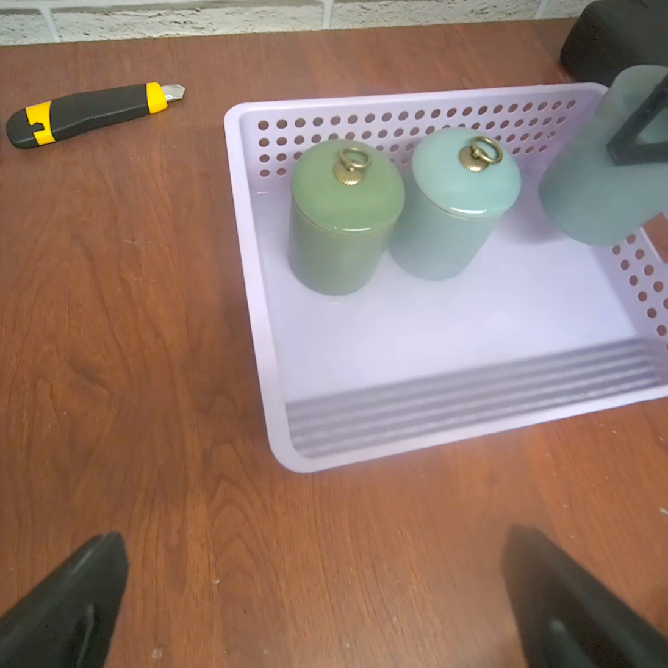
[request] Laying a cloth over one half of the frame, right or left, which half leaves the part of the basket @ column 581, row 328 uncovered?
a) left
b) right
[reply] a)
[request] Which way should the gripper drift, left or right, to bump into the basket @ column 581, row 328?
a) right
b) left
[reply] a)
